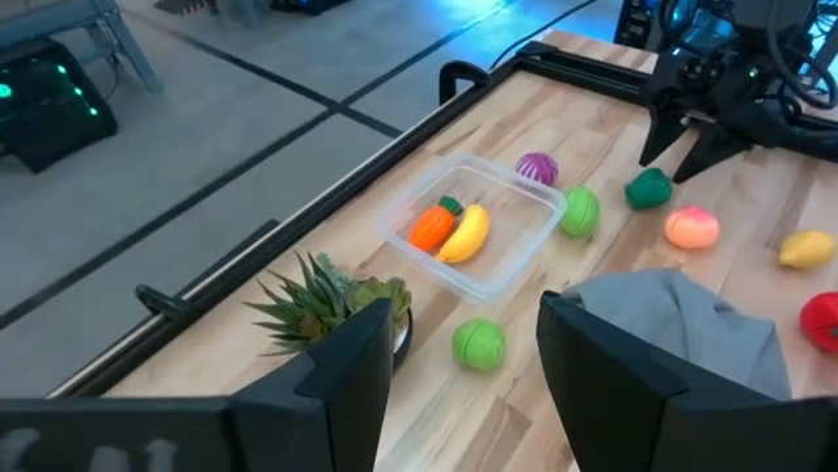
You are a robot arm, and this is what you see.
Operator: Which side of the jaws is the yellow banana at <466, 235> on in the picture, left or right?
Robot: right
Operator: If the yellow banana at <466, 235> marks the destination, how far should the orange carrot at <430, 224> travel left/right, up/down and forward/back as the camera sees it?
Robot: right: 4.3 centimeters, down: 1.3 centimeters and back: 0.9 centimeters
